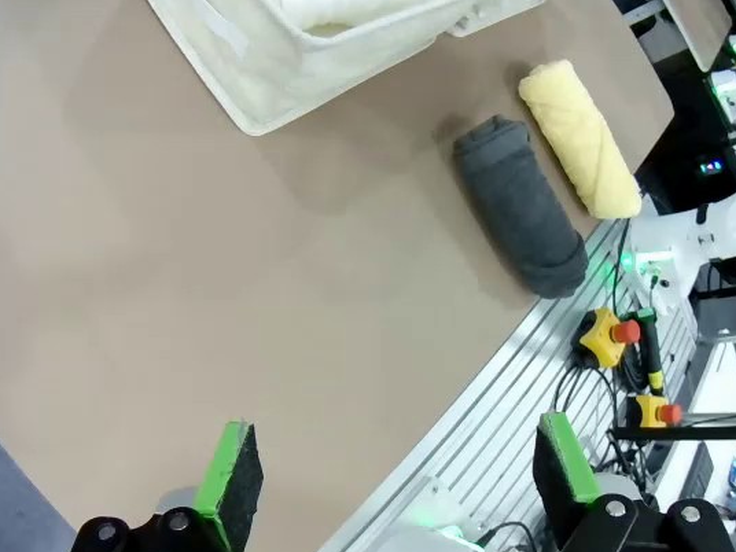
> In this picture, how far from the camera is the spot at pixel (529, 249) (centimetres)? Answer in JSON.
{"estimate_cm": 50.3}
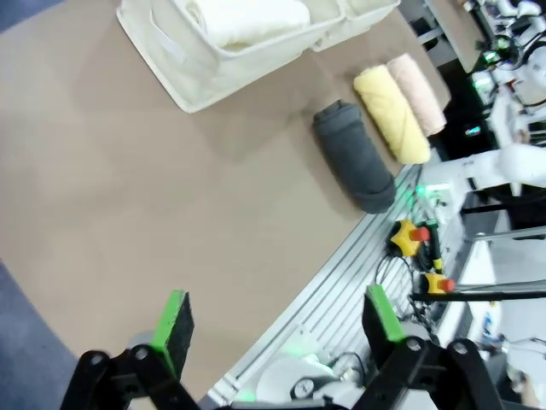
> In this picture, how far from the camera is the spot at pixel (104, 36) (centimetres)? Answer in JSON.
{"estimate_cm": 35.0}
